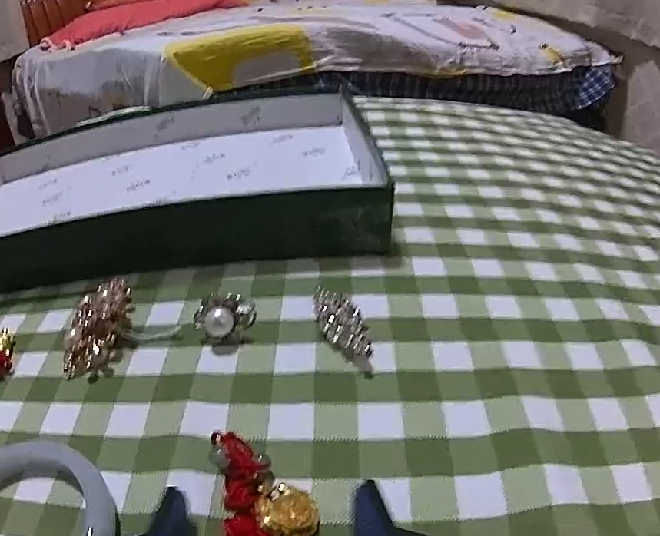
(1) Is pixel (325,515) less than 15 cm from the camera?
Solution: yes
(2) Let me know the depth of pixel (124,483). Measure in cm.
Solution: I'd estimate 12.4 cm.
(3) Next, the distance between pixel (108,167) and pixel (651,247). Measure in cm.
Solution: Roughly 39.7 cm.
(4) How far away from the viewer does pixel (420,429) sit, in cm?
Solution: Depth: 14.1 cm.
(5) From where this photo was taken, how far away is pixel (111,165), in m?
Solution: I'd say 0.357 m.
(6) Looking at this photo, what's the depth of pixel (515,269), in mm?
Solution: Roughly 216 mm.
